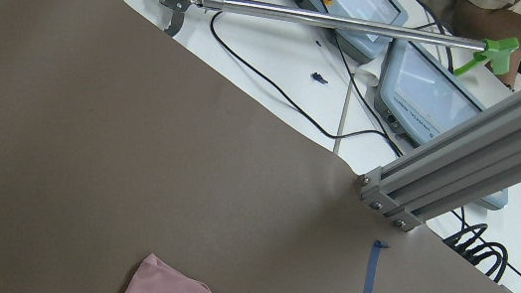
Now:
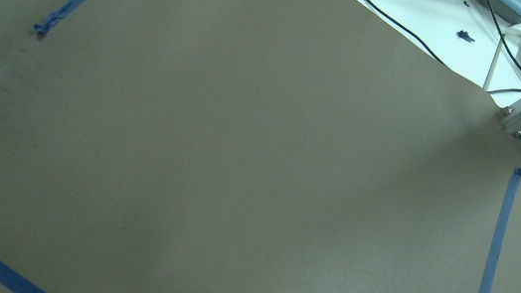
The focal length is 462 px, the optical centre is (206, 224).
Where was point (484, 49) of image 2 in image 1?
[337, 89]
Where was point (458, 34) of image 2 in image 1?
[313, 76]
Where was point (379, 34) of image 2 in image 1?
[234, 103]
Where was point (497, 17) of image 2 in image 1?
[346, 56]
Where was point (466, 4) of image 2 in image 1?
[318, 43]
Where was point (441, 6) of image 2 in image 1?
[295, 47]
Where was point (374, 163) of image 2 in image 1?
[237, 261]
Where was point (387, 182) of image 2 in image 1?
[252, 281]
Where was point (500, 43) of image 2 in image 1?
[350, 83]
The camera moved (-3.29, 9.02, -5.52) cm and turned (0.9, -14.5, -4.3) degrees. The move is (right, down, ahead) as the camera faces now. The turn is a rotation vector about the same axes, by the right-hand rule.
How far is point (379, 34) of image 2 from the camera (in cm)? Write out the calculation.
Same point in image 1: (234, 103)
Lens distortion: small
Corrected for the turn = (234, 103) rotated by (-0.9, 14.5, 4.3) degrees = (365, 112)
Disparity in y = 112 - 34 = 78 px
Pixels from centre = 112 - 224 = -112 px
Depth = (focal length * move down - pixels from centre * move ahead) / disparity = (462 * 9.02 - (-112) * (-5.52)) / 78 = (4167.24 - 618.24) / 78 = 3549 / 78 = 45.5 cm
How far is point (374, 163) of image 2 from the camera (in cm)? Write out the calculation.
Same point in image 1: (237, 261)
Lens distortion: small
Corrected for the turn = (237, 261) rotated by (-0.9, 14.5, 4.3) degrees = (356, 277)
Disparity in y = 277 - 163 = 114 px
Pixels from centre = 277 - 224 = 53 px
Depth = (focal length * move down - pixels from centre * move ahead) / disparity = (462 * 9.02 - 53 * (-5.52)) / 114 = (4167.24 - (-292.56)) / 114 = 4459.8 / 114 = 39.1 cm
